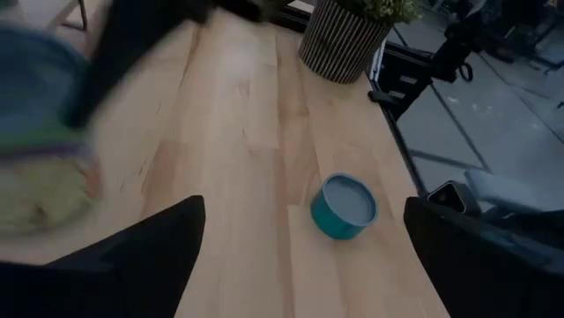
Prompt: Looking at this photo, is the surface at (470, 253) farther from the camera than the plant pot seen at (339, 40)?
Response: No

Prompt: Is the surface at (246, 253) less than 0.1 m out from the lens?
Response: No

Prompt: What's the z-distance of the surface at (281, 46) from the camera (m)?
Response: 0.520 m

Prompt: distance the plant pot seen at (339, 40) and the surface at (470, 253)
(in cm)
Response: 43.6 cm

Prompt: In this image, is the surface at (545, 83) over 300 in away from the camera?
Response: No

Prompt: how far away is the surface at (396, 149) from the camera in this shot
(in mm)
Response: 433 mm

